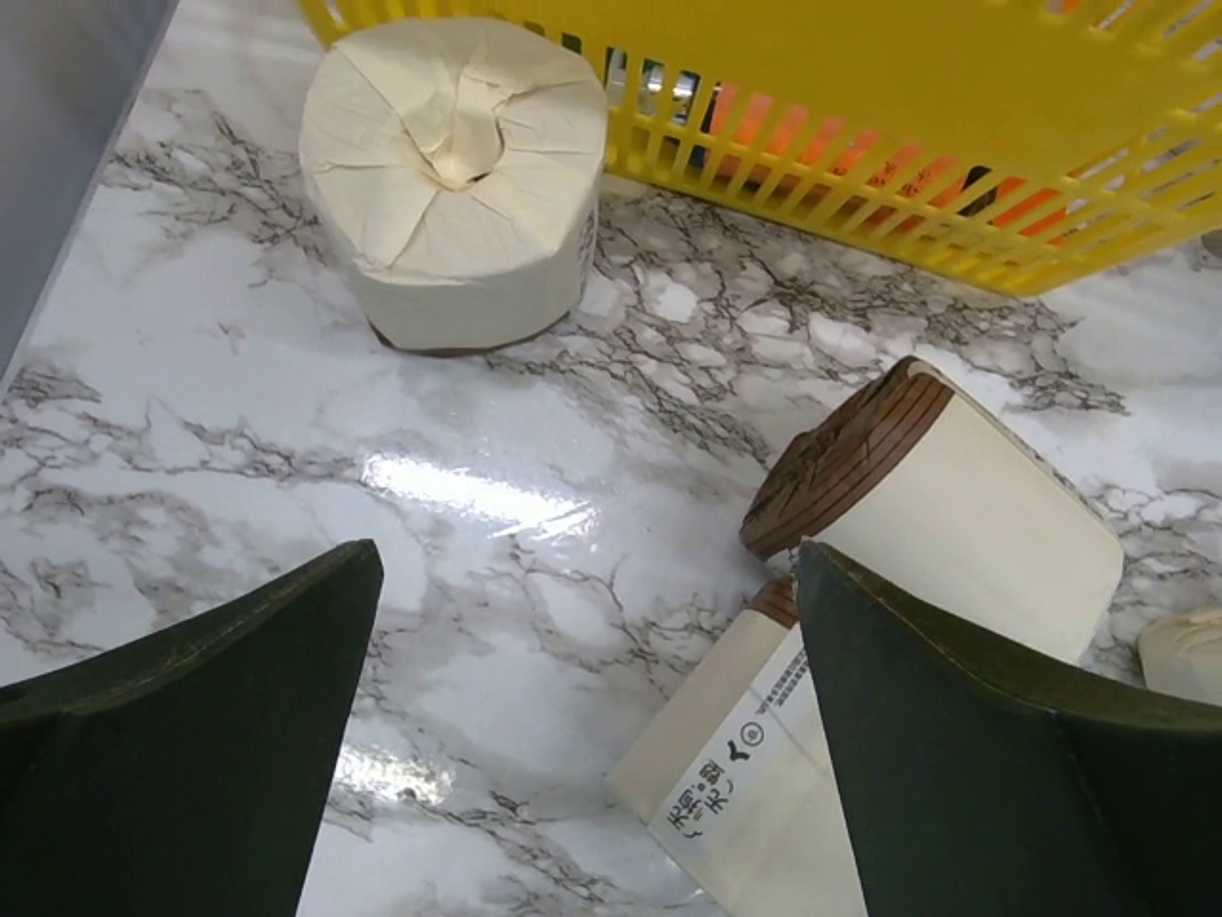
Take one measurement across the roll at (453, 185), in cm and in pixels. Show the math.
Physical size ≈ 10.4 cm
Edges: (306, 185), (596, 185)
Size in the image = 596 − 306 = 290 px
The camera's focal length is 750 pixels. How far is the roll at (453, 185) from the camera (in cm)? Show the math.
Distance from the camera = focal length × physical size ÷ size in the image = 750 × 10.4 ÷ 290 = 26.9 cm
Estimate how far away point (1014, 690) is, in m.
0.076
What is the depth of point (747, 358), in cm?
38.7
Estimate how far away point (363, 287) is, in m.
0.280
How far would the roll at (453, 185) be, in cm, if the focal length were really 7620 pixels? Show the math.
Distance from the camera = focal length × physical size ÷ size in the image = 7620 × 10.4 ÷ 290 = 273.3 cm
